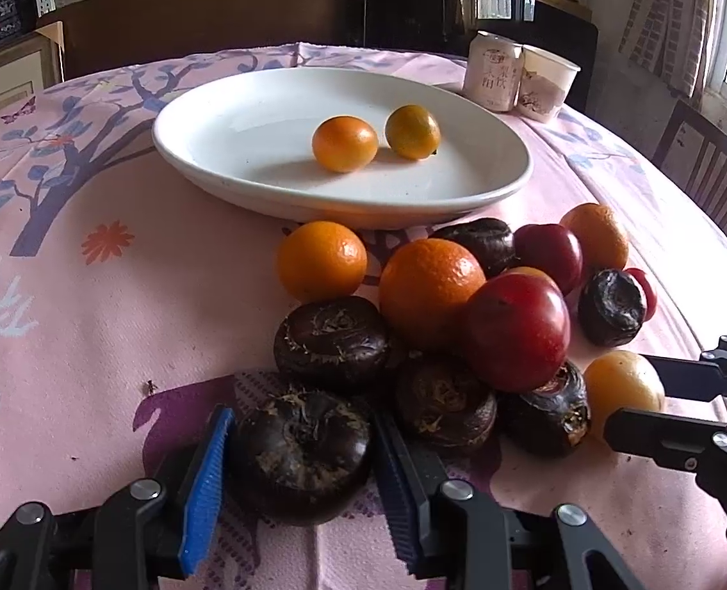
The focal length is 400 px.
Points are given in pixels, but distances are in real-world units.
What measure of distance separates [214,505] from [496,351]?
9.0cm

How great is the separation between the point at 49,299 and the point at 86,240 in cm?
4.5

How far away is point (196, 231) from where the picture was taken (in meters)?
0.19

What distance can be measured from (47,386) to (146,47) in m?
1.11

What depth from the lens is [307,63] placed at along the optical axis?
1.425 ft

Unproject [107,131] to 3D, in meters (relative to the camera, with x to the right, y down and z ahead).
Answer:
(-0.221, -0.153, 0.276)

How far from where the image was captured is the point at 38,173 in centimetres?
22.5

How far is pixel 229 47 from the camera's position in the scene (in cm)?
91.2

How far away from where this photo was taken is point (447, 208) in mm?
171

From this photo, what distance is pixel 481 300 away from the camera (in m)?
0.12

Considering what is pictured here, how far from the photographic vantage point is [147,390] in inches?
5.06

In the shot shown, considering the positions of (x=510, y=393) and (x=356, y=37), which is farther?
(x=356, y=37)

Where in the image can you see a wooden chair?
(721,185)

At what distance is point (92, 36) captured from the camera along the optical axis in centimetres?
71.8

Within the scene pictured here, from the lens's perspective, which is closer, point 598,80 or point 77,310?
point 77,310

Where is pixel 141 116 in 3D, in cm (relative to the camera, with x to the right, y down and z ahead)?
(-19.6, -17.0, 29.4)

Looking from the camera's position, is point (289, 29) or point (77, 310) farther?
point (289, 29)

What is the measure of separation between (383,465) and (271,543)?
0.04 metres
